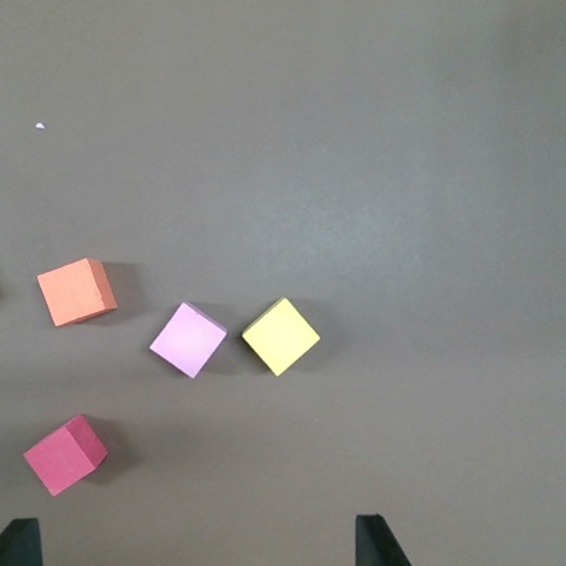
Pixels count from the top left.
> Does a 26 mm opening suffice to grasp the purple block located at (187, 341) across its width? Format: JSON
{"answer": false}
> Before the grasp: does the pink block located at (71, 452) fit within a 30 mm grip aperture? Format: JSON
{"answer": false}
